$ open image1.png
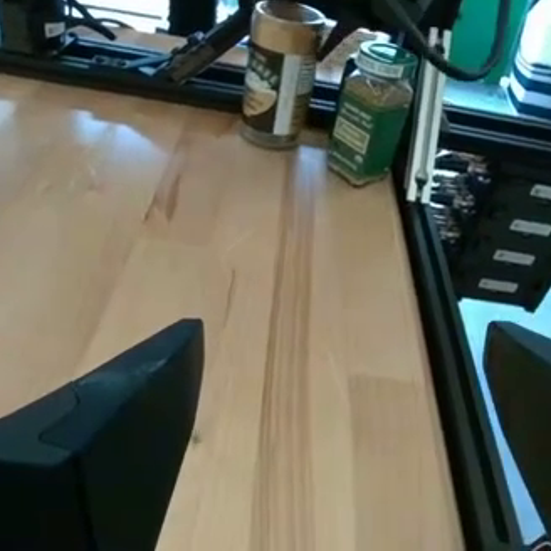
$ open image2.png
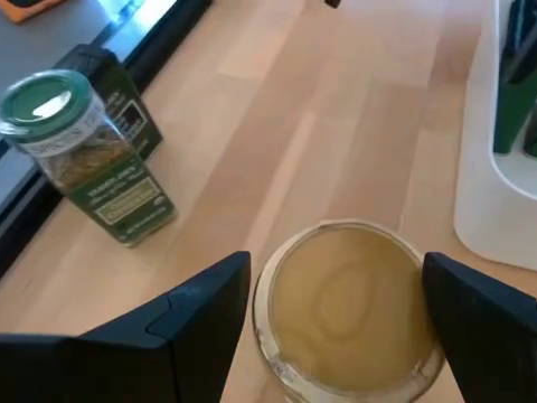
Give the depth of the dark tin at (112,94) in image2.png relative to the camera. 23.3 centimeters
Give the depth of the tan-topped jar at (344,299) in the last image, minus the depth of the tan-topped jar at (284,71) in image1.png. -32.5 centimeters
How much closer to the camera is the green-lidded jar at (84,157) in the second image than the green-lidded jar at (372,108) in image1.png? 24.2 centimeters
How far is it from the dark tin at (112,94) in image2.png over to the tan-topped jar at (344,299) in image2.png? 21.1 centimeters
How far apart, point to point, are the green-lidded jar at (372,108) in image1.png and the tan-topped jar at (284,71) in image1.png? 7.7 centimeters
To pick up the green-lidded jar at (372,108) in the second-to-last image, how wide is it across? 5.5 centimeters
